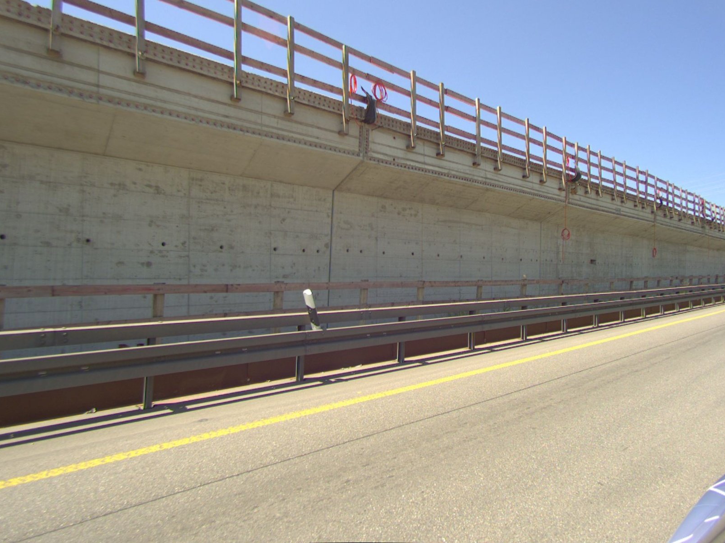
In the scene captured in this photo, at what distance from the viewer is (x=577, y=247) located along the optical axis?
63.2 feet

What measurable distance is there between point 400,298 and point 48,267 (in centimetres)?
798

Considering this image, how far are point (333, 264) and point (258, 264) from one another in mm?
1971

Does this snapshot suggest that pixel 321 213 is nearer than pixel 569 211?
Yes

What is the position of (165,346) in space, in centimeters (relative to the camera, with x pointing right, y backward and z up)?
(-365, -836, -135)

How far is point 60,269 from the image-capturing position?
732 centimetres

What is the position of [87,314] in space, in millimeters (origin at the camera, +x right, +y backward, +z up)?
(-4619, -7556, -698)

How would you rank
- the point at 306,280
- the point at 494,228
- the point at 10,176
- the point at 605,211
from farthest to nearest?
the point at 605,211 → the point at 494,228 → the point at 306,280 → the point at 10,176

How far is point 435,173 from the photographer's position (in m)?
11.7

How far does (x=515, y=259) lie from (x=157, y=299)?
41.3 feet

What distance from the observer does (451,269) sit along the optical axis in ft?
45.0

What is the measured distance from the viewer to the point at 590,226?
19.9m

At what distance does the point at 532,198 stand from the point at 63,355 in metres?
13.7

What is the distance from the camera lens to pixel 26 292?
19.0 feet

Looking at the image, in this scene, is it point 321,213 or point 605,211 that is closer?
point 321,213

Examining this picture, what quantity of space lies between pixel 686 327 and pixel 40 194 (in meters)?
14.6

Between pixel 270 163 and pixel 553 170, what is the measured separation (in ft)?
35.8

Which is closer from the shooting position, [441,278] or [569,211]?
[441,278]

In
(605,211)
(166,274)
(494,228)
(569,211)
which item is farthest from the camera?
(605,211)

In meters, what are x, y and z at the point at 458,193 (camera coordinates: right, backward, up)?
(2.83, -13.17, 2.19)

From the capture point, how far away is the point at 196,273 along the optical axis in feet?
28.7

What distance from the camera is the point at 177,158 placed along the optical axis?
27.3 ft

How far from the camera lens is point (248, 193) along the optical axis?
9424 millimetres
